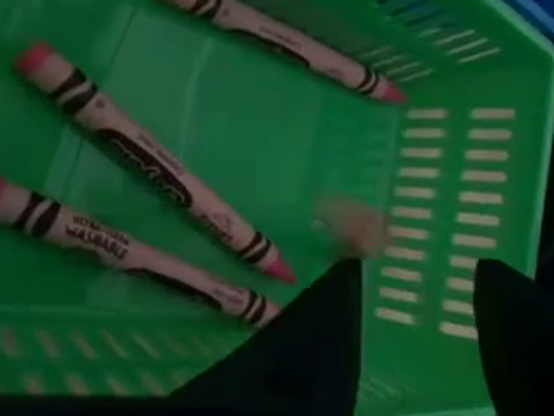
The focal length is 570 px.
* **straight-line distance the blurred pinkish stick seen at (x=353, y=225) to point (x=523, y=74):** 0.074 metres.
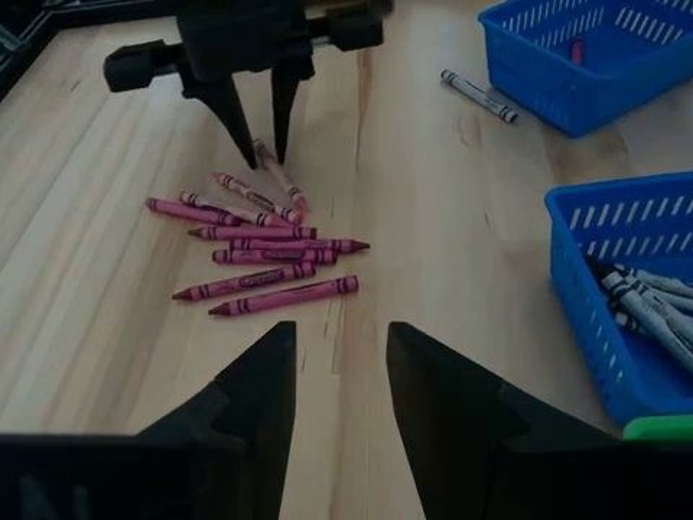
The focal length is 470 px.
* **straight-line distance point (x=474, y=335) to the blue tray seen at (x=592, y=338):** 0.057 metres.
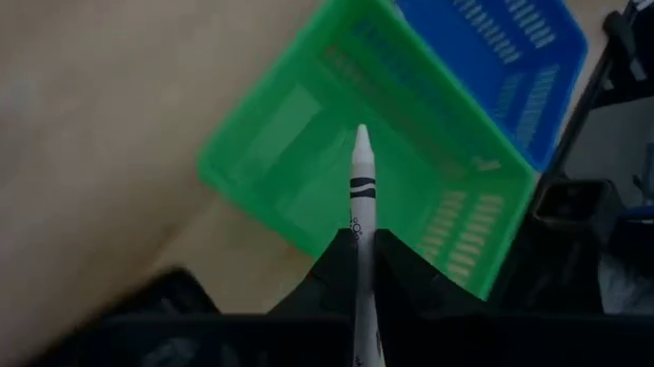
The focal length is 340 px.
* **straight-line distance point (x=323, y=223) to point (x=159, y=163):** 0.091 metres.
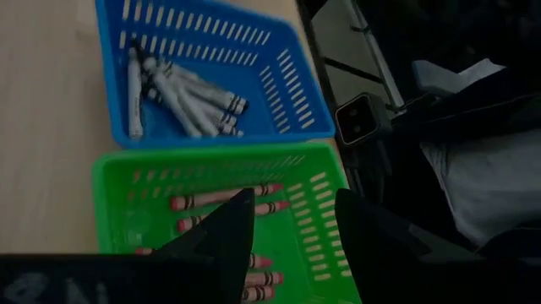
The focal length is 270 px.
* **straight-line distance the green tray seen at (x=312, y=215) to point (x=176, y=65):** 0.159 metres.
